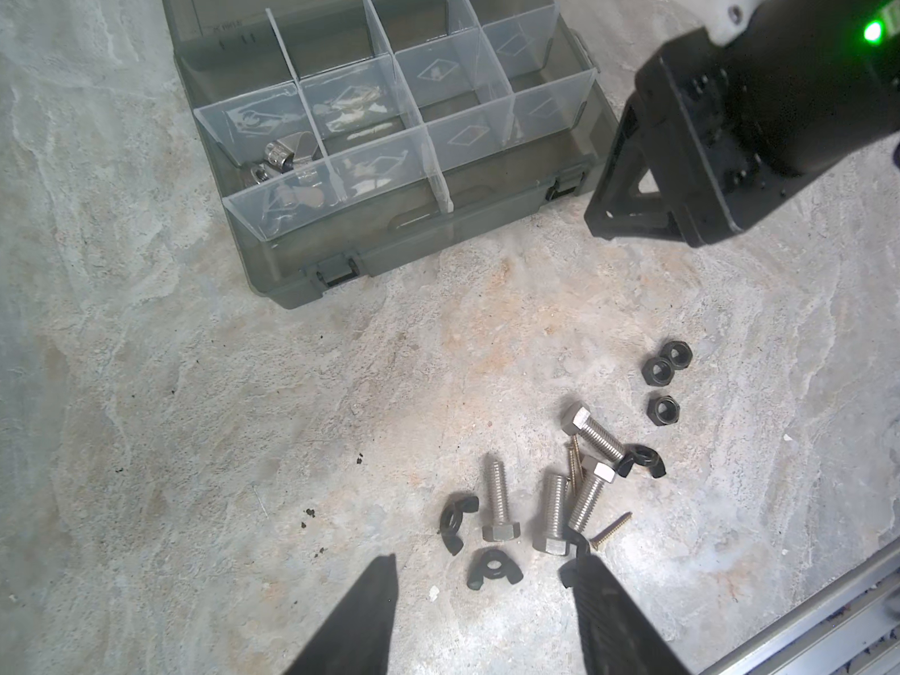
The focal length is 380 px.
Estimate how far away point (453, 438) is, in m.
0.292
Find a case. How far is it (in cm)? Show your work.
Location: (410, 237)
Edges: (207, 157), (573, 31)
Apparent size = √((573 - 207)² + (157 - 31)²) = 387 px
True size ≈ 30.2 cm
Depth = focal length × true size / apparent size = 380 × 30.2 / 387 = 29.7 cm
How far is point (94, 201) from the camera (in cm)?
30.5
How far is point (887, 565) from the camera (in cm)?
30.2
